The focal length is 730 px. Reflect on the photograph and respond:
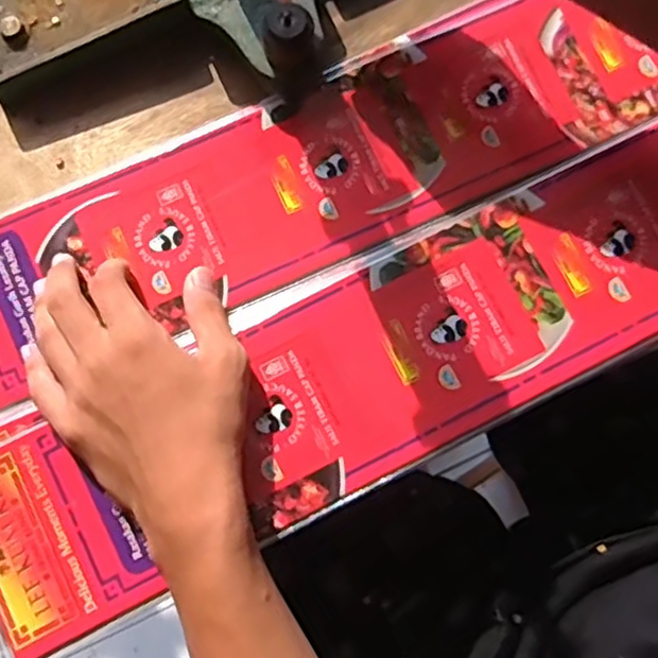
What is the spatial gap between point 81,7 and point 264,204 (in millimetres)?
175

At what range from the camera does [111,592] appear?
38.7 centimetres

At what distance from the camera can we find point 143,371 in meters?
0.36

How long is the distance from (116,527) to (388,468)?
0.15m

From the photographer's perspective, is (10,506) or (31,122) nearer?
(10,506)

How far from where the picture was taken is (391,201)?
444 mm

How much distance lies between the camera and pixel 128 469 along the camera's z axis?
1.189 feet

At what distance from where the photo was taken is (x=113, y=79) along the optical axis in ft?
1.52

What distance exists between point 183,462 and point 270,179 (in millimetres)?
183

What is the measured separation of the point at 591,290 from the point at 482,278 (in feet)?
0.21

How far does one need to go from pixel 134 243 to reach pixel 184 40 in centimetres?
14.6

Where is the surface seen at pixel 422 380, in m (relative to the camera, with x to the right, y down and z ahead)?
(0.050, 0.027, 0.412)

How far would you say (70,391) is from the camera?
373 millimetres

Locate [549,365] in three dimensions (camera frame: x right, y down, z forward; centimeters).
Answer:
(12.1, 1.9, 41.8)

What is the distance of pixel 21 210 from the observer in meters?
0.43

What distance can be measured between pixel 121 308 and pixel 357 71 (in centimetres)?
21.1

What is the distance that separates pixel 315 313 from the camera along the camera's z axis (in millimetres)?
412

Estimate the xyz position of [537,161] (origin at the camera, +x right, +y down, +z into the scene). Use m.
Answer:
(0.127, -0.104, 0.453)

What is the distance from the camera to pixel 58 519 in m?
0.39

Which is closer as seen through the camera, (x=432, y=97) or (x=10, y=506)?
(x=10, y=506)
